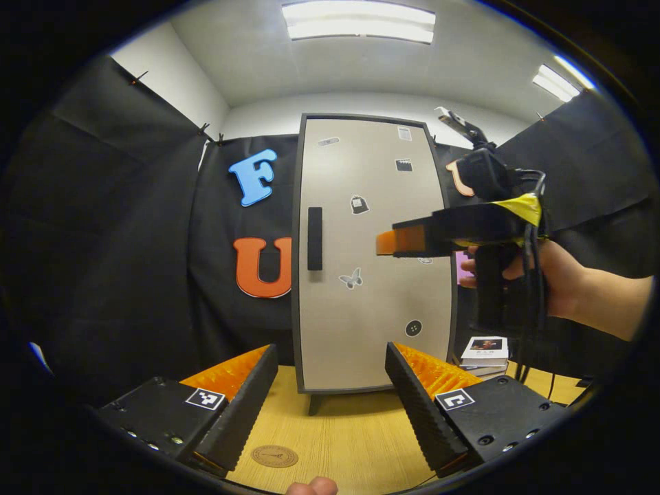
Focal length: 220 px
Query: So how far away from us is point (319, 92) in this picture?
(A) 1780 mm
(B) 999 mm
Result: (A)
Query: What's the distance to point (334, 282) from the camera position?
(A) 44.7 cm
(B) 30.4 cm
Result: (A)
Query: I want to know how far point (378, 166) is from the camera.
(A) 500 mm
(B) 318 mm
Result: (A)
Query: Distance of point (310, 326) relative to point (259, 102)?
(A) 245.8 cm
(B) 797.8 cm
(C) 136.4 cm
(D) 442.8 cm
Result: (A)
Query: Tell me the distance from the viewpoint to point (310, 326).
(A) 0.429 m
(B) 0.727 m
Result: (A)
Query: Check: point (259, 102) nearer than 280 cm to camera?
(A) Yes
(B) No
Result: (A)
